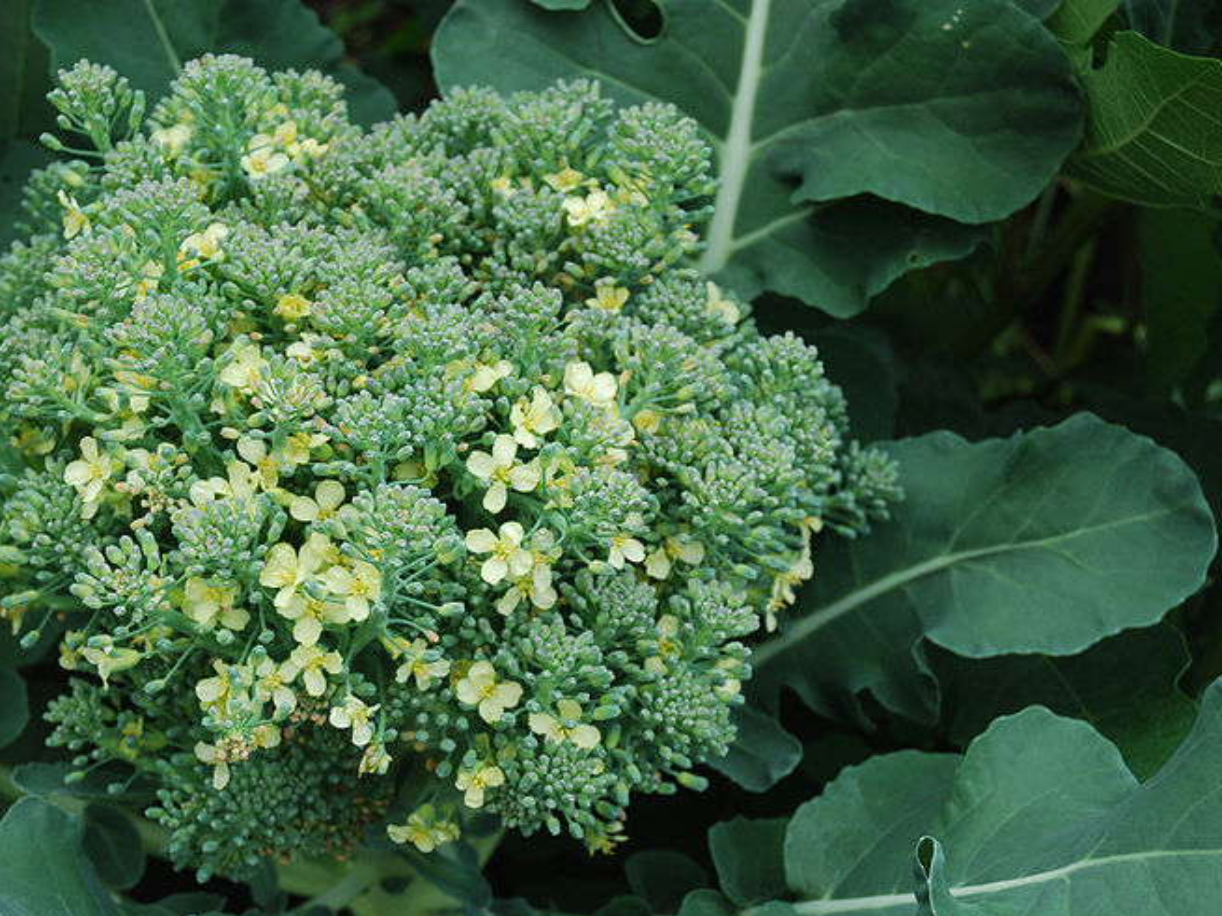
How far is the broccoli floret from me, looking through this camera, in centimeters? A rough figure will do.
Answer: approx. 35 cm
